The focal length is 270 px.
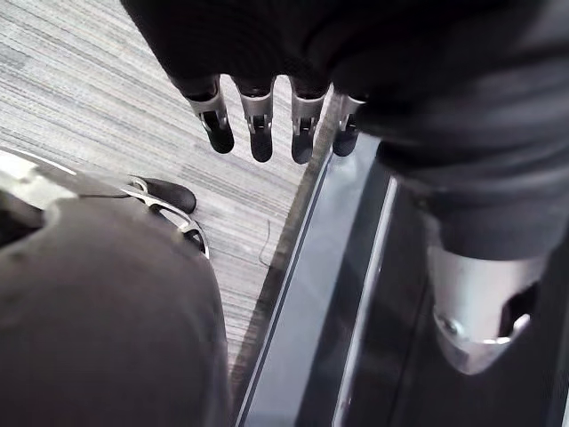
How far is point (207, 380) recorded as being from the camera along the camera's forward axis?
0.130m

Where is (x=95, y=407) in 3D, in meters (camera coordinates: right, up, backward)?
(-0.061, -0.057, -0.083)

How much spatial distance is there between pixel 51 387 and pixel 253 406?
0.480 metres

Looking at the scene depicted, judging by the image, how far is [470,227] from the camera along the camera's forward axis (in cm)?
6.7

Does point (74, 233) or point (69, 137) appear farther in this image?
point (69, 137)

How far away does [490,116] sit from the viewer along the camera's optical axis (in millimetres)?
50

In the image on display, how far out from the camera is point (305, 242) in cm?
53.5

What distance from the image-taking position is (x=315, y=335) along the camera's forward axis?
20.77 inches

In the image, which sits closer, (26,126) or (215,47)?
(215,47)

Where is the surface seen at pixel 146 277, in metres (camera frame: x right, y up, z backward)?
(-0.081, -0.031, -0.151)

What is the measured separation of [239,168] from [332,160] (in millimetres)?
221

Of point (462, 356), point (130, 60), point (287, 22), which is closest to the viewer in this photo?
point (287, 22)

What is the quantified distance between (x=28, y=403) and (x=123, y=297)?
0.055 metres

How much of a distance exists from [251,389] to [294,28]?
54.3 cm

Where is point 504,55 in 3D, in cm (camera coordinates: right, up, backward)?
(3.4, 2.7, -4.3)

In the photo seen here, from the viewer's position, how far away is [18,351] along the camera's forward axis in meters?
0.081

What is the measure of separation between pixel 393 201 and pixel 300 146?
1.633 feet

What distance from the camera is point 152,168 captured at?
0.566m

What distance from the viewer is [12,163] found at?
0.697ft

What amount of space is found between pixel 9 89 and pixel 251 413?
72.6 centimetres

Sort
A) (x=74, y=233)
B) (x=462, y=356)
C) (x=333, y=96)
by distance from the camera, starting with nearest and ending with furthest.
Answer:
(x=462, y=356) < (x=74, y=233) < (x=333, y=96)

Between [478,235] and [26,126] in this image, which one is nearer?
[478,235]

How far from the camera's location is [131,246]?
170 mm
